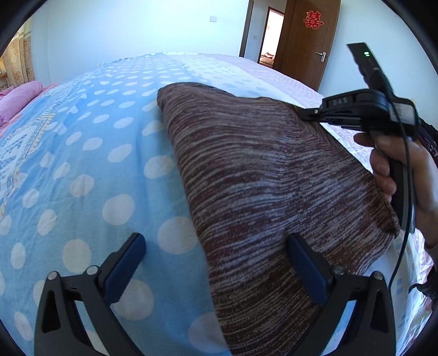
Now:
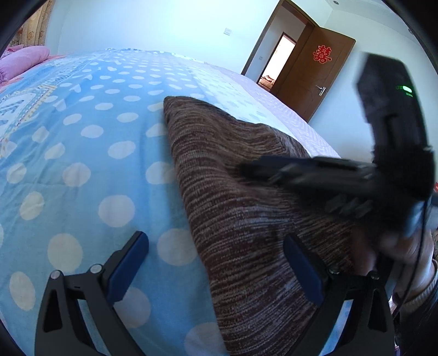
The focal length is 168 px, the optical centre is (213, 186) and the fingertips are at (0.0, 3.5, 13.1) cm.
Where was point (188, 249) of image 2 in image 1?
[189, 236]
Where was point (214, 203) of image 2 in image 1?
[210, 181]
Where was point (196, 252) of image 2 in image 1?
[197, 237]
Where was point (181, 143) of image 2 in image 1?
[175, 124]
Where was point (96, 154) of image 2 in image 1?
[97, 163]
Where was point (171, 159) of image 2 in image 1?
[168, 148]
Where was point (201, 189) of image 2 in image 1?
[197, 167]
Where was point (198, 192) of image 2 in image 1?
[194, 171]
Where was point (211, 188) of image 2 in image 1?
[206, 165]
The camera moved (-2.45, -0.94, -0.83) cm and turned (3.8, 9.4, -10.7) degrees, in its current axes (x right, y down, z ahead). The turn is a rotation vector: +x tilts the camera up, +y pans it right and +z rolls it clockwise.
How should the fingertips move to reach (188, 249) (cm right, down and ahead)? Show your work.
In image 1: (189, 236)
Lens distortion: small
Without the rotation = (189, 236) rotated by (-3.8, -9.4, 10.7) degrees = (148, 242)
Shift in x = 148 − 188 = -40 px
Pixels from centre = 148 − 213 = -65 px
Depth = (focal length × move right − pixels from centre × move ahead) ÷ shift = (168 × (-2.45) − (-65) × (-0.83)) ÷ (-40) = (-411.6 − 53.95) ÷ (-40) = -465.55 ÷ (-40) = 11.6 cm
Right of the camera ≈ -1.9 cm
Down from the camera ≈ 4.6 cm
Offset = (right, down, depth) − fingertips = (-1.9, 4.6, 11.6) − (0.0, 3.5, 13.1) = (-1.9, 1.1, -1.5) cm
Would closing now pinch that exact spot? yes
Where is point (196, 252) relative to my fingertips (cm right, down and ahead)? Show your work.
In image 1: (197, 237)
Lens distortion: small
Without the rotation = (197, 237) rotated by (-3.8, -9.4, 10.7) degrees = (157, 245)
Shift in x = 157 − 196 = -39 px
Pixels from centre = 157 − 213 = -56 px
Depth = (focal length × move right − pixels from centre × move ahead) ÷ shift = (168 × (-2.45) − (-56) × (-0.83)) ÷ (-39) = (-411.6 − 46.48) ÷ (-39) = -458.08 ÷ (-39) = 11.7 cm
Right of the camera ≈ -1.2 cm
Down from the camera ≈ 4.8 cm
Offset = (right, down, depth) − fingertips = (-1.2, 4.8, 11.7) − (0.0, 3.5, 13.1) = (-1.2, 1.3, -1.4) cm
Would closing now pinch that exact spot? yes
